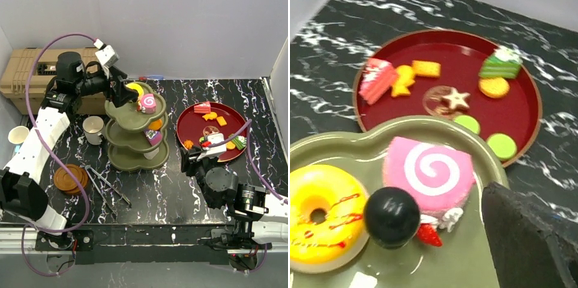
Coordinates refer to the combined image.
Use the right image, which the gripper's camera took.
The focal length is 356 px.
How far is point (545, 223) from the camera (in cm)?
9.5
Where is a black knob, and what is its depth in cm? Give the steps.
Pixel: (391, 217)
Endpoints: (371, 194), (410, 238)
Span in pixels = √((410 − 371)² + (238 − 194)²) = 59 px
Actual span ≈ 3.3 cm
Distance = focal length × actual span / span in pixels = 356 × 3.3 / 59 = 19.9 cm
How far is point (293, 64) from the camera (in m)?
0.645
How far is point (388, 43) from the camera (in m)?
0.633
